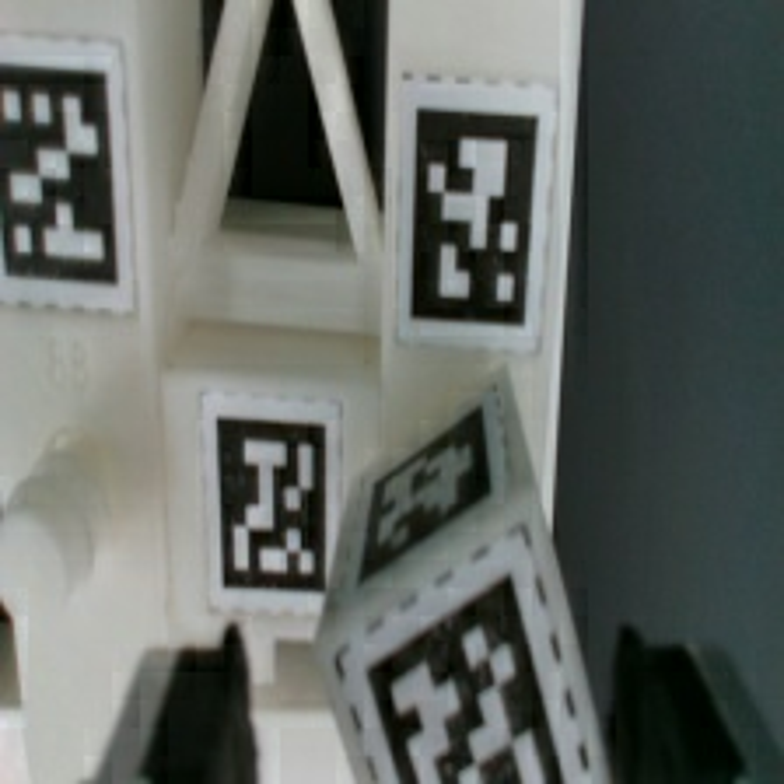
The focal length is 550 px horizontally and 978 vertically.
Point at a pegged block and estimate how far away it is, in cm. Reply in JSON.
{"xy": [446, 642], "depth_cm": 7.0}
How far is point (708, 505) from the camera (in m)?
0.210
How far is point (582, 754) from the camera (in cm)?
7.3
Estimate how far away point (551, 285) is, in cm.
9.6
